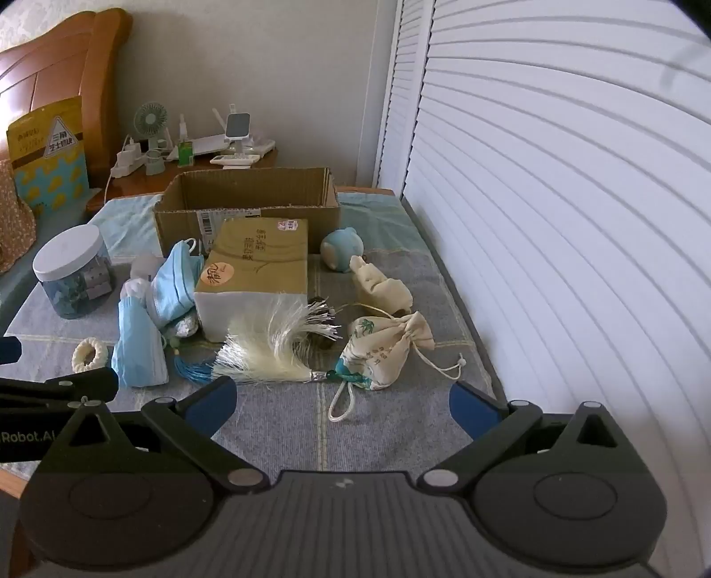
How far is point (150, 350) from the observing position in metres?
0.245

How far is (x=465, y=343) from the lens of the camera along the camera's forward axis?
31.3 centimetres

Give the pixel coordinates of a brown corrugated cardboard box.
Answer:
(249, 209)

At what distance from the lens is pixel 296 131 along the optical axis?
0.974 m

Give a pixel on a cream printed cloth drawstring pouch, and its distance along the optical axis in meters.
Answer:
[382, 351], 0.250 meters

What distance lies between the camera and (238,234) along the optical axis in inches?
12.58

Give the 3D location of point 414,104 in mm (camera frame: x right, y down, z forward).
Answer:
(129, -364, 514)

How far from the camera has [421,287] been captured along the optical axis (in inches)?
14.35

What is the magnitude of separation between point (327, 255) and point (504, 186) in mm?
204

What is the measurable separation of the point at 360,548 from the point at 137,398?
0.880ft

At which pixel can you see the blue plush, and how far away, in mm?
(342,249), 359 mm

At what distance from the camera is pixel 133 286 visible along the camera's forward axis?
0.900ft

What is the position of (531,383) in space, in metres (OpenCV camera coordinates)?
(0.157, 0.065, 0.239)

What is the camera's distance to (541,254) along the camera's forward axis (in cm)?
23.3

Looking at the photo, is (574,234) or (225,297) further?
(225,297)

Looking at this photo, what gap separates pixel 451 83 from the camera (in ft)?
1.212

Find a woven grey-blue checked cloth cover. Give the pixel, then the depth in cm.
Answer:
(285, 427), 23.5 cm

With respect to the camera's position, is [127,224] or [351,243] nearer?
[351,243]

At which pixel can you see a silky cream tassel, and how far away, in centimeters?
(271,351), 26.8 centimeters

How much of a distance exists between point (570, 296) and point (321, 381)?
207mm

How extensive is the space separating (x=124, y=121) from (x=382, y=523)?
1.287 m
